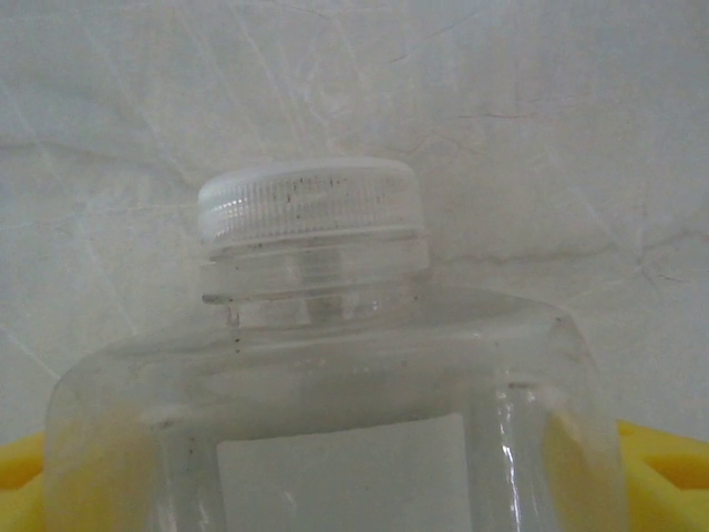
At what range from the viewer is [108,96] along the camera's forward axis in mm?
102

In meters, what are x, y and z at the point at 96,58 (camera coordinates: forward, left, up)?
(0.101, 0.059, 0.049)

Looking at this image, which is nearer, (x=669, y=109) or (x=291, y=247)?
(x=291, y=247)

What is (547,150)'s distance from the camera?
116 mm

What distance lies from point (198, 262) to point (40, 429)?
5.4 centimetres

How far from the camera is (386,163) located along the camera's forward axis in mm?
110

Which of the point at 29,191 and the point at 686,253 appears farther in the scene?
the point at 686,253

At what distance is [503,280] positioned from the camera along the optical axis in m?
0.115

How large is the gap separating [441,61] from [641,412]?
0.365ft

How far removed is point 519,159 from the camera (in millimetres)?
115

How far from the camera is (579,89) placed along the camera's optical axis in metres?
0.116

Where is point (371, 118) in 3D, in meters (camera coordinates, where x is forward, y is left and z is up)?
(0.110, -0.006, 0.038)

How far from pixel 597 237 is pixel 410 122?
0.060m

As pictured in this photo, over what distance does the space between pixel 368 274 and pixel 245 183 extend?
0.036 metres

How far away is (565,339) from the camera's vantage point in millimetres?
118

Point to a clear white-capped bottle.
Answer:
[334,378]

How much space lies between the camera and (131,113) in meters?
0.103
